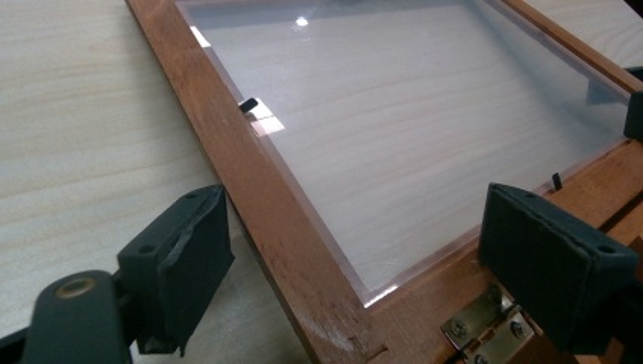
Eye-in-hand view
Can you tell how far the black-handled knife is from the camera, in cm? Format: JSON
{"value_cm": null}
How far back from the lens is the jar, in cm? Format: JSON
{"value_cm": null}
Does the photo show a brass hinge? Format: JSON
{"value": true}
